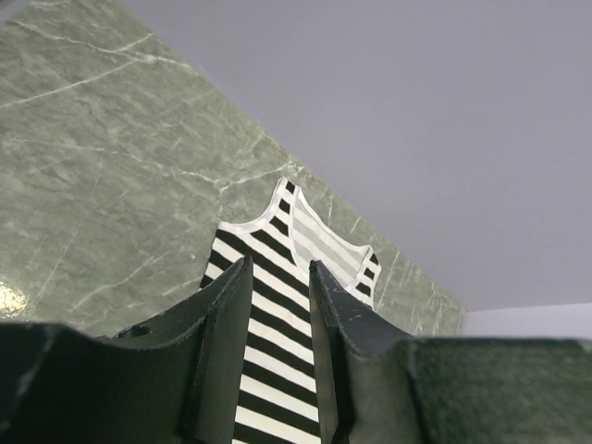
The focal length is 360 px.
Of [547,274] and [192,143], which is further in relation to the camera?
[547,274]

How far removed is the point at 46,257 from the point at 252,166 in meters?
0.327

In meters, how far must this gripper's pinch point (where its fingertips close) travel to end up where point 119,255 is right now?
0.351

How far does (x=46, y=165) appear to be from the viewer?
40.3cm

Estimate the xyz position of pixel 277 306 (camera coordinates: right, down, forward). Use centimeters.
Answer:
(-2.6, 13.0, 57.2)

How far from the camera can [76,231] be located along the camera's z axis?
40.8 cm

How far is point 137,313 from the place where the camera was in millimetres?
431

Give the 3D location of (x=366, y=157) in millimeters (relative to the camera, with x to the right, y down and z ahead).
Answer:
(128, -118, 641)

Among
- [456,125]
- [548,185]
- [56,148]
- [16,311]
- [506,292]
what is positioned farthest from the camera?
[506,292]

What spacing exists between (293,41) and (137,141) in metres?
0.255

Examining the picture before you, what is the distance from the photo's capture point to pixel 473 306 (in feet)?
3.266

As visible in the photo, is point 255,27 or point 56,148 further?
point 255,27

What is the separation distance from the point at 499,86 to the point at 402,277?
1.553ft

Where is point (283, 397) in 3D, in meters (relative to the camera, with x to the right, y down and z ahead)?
(-0.017, 0.257, 0.536)

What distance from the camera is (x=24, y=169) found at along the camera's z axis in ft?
1.274

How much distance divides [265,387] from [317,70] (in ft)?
1.529

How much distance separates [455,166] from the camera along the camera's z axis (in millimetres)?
605

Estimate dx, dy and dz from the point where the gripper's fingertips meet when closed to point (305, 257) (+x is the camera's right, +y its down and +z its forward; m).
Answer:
(0.025, 0.041, 0.492)

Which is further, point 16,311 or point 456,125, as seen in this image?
point 456,125

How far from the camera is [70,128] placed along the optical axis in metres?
0.430

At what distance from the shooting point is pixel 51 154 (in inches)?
16.11

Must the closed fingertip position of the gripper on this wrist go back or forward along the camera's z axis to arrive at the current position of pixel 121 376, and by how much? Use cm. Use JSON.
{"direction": "back", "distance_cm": 10.4}

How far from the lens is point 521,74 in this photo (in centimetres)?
45.4

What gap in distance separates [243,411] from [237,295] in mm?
451

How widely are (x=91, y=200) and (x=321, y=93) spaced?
0.358 m

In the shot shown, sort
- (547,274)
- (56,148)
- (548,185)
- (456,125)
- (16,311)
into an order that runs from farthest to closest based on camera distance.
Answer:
(547,274) → (548,185) → (456,125) → (56,148) → (16,311)

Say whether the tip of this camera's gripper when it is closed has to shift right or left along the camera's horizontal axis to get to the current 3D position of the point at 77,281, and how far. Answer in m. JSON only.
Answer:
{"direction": "left", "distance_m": 0.234}
